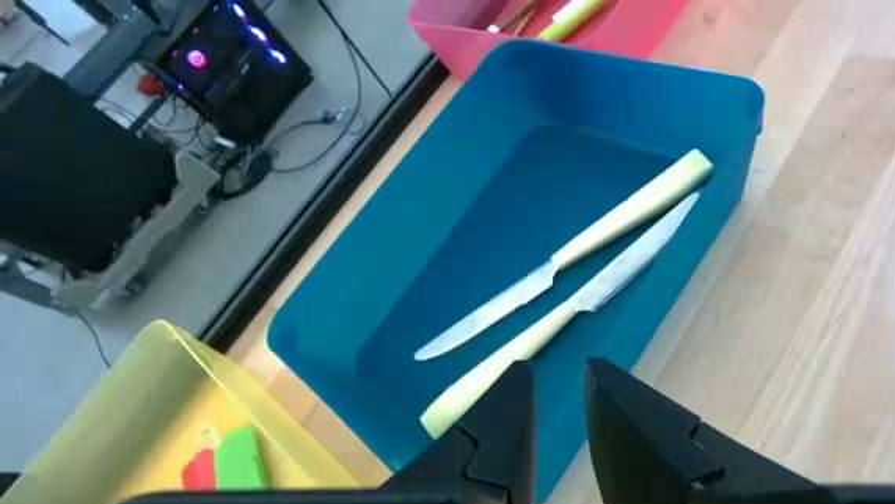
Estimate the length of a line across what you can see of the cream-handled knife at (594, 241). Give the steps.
True size ≈ 20.1 cm
Edges: (439, 355), (706, 160)
Apparent size = √((706 − 439)² + (355 − 160)²) = 331 px
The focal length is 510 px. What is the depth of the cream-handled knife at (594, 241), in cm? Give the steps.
Distance = focal length × true size ÷ apparent size = 510 × 20.1 ÷ 331 = 31.0 cm
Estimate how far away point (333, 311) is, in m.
0.339
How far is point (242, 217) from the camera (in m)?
2.029
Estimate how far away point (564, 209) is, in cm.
34.2
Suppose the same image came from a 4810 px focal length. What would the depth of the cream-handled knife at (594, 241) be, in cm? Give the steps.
Distance = focal length × true size ÷ apparent size = 4810 × 20.1 ÷ 331 = 292.1 cm
